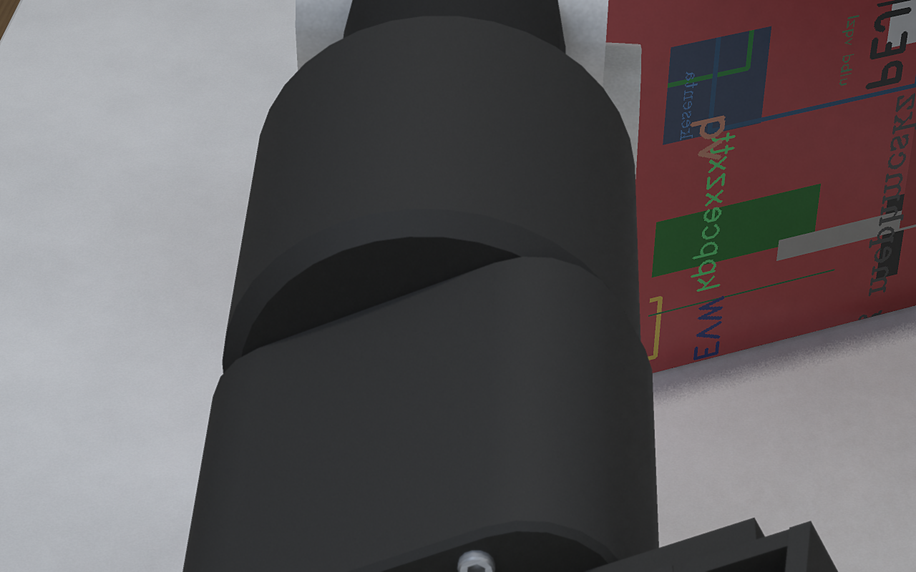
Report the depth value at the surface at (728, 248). 840 millimetres
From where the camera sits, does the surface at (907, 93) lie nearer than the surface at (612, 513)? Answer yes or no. no
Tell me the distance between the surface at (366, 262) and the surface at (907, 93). 474 millimetres
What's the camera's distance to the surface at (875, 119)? 833 millimetres
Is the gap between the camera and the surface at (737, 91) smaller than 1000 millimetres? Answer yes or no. yes
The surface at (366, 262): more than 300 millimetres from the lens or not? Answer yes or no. yes
